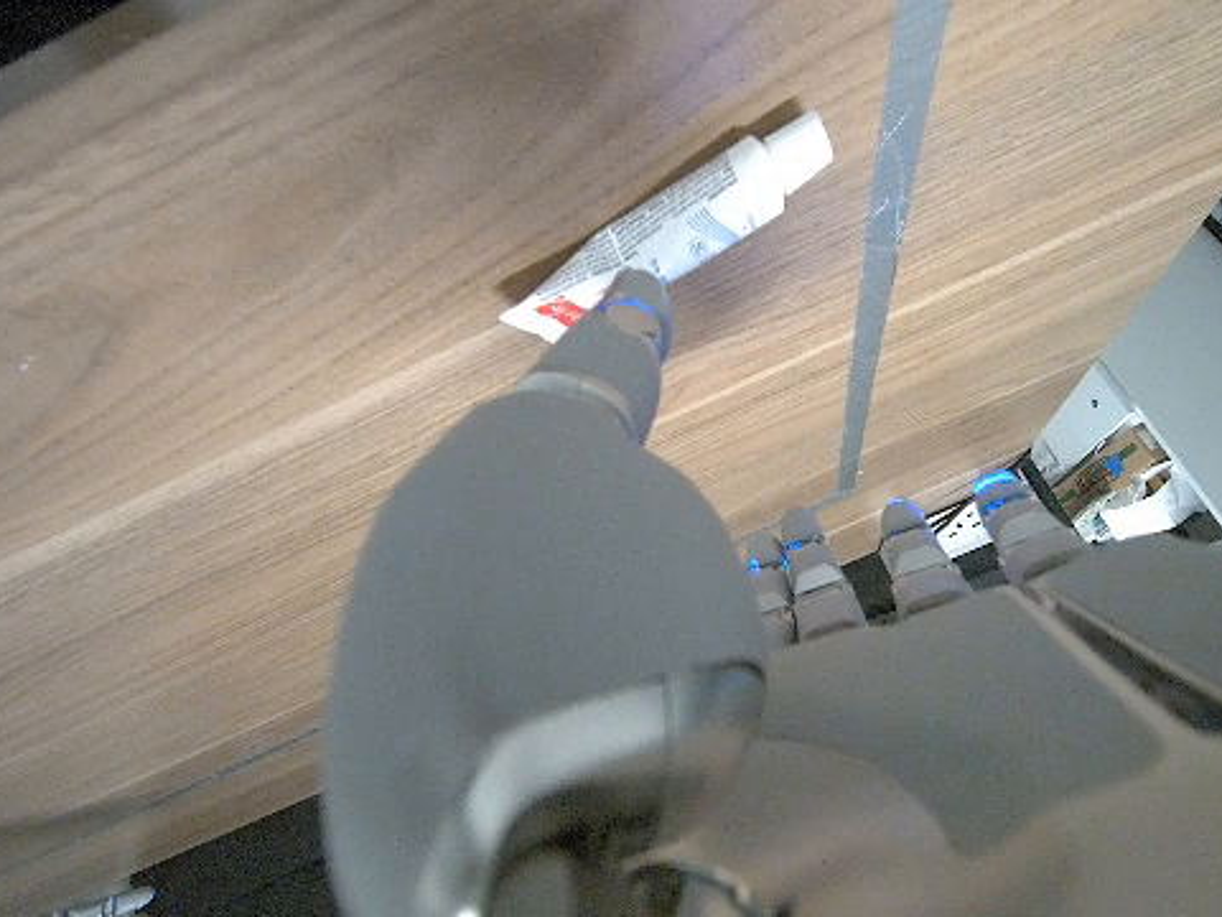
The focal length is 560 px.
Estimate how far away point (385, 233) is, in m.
0.17
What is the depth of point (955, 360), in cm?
37.7
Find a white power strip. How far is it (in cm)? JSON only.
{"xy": [961, 536], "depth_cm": 69.7}
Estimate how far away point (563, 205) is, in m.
0.19
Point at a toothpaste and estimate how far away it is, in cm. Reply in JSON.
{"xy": [721, 202], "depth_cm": 18.4}
